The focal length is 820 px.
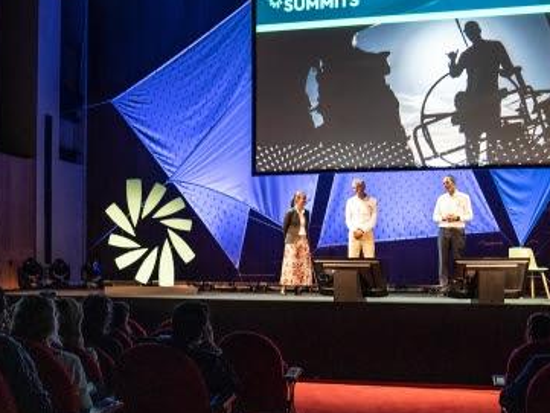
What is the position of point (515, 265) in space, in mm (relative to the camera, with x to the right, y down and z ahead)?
(2265, 575, 8093)

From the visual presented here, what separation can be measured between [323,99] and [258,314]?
364cm

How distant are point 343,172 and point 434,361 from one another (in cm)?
414

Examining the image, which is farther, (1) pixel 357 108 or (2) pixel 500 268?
(1) pixel 357 108

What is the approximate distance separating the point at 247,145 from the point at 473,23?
3.58 m

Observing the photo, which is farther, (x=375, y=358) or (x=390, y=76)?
(x=390, y=76)

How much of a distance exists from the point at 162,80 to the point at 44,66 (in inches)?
75.2

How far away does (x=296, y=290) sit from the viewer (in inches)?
395

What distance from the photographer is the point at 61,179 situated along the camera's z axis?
1212 centimetres

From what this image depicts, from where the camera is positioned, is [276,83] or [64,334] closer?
[64,334]

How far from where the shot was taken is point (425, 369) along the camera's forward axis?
724 centimetres

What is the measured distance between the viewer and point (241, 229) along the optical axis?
12251 millimetres

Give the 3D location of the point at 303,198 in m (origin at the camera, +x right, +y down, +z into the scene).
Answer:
(0.35, -0.09, 10.36)

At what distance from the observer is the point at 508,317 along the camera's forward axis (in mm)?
7117

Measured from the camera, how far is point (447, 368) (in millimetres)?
7182

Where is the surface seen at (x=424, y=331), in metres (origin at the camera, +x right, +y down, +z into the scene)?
(1.29, 1.09, 7.28)

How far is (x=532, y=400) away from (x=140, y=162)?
1023cm

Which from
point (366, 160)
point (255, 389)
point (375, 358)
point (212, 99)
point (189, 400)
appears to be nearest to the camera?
point (189, 400)

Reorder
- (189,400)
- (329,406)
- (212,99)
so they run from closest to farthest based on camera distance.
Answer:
(189,400)
(329,406)
(212,99)

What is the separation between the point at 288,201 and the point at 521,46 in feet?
12.7

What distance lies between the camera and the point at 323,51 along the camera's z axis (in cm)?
1025

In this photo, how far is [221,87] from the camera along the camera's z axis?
12.2 meters

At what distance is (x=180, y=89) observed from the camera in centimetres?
1255
